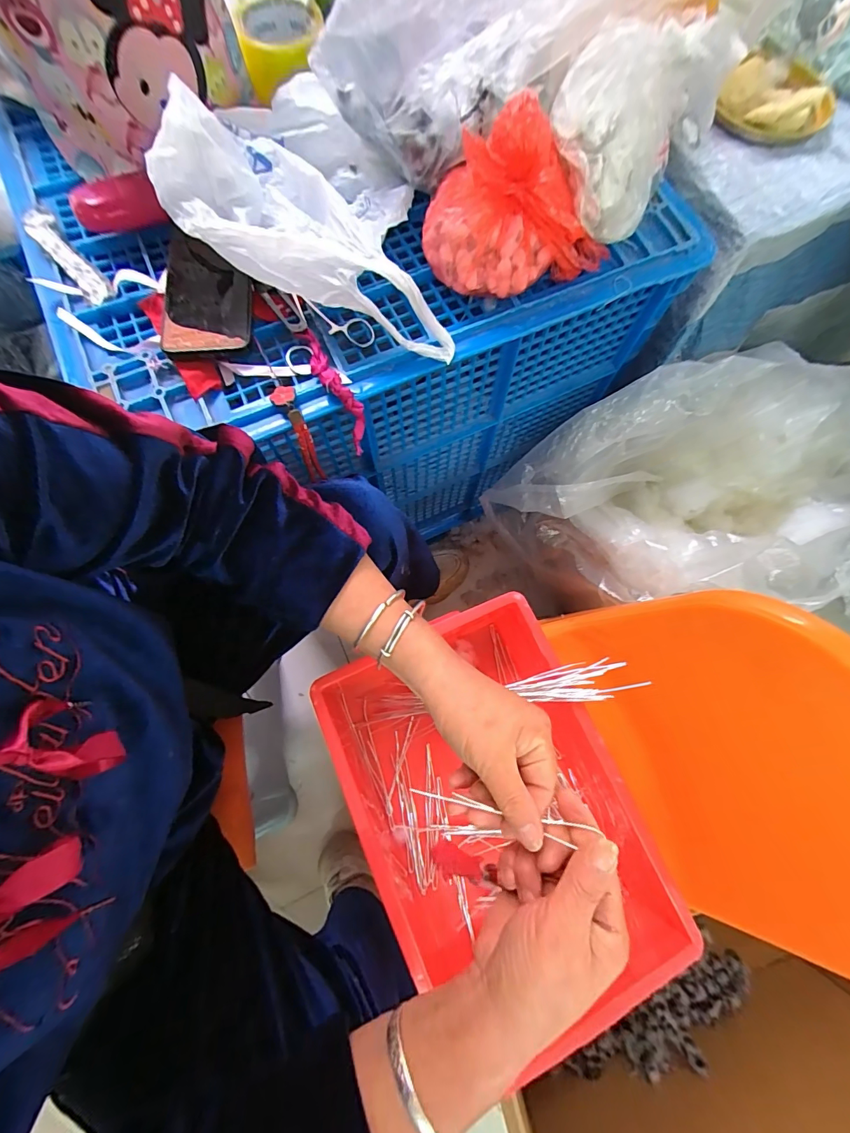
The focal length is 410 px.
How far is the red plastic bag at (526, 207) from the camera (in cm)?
37.3
